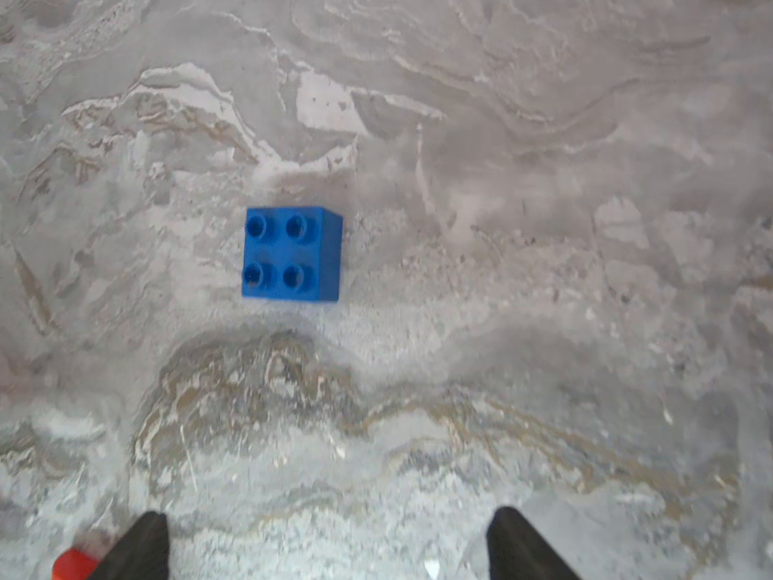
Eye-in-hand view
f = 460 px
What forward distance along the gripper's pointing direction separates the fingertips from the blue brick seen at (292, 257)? Around 90 mm to go.
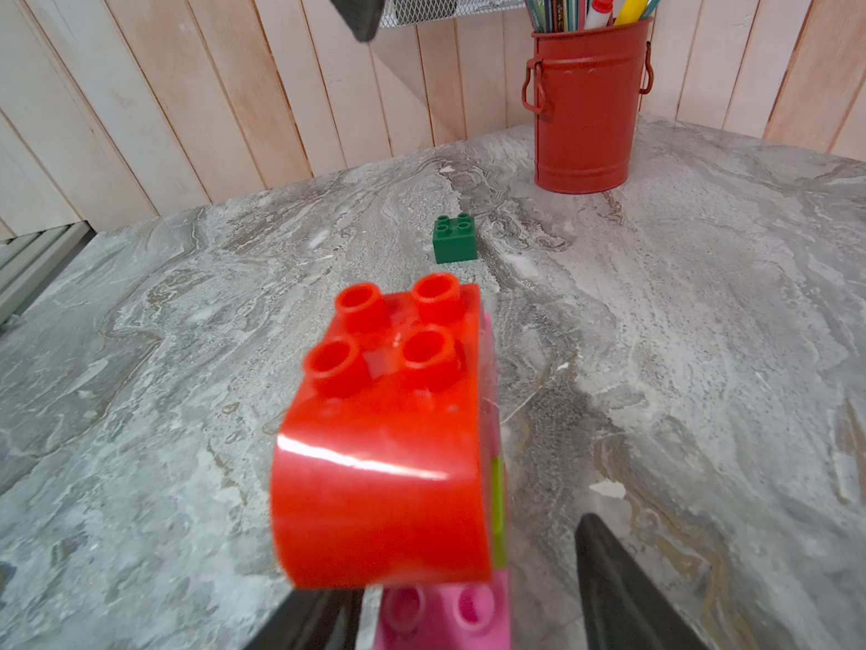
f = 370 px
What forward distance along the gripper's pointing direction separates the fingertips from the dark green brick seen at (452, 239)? Around 212 mm to go.
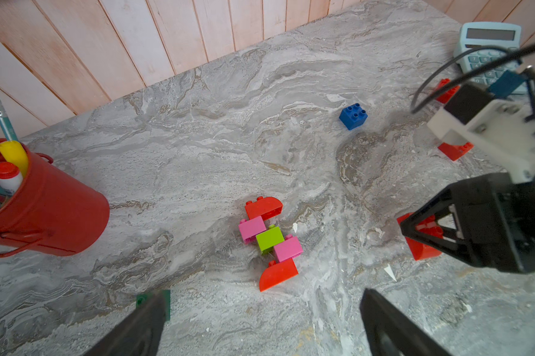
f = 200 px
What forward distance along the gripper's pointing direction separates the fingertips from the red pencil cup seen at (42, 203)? Around 117 mm to go.
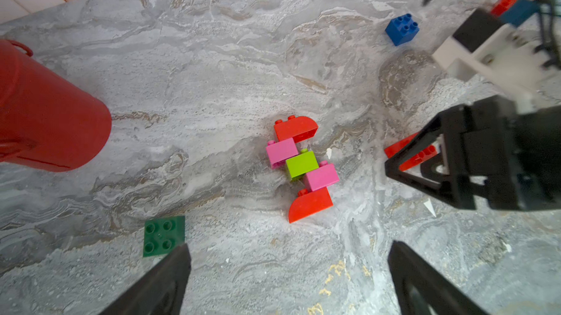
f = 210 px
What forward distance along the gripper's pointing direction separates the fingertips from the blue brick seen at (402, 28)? Around 269 mm to go.
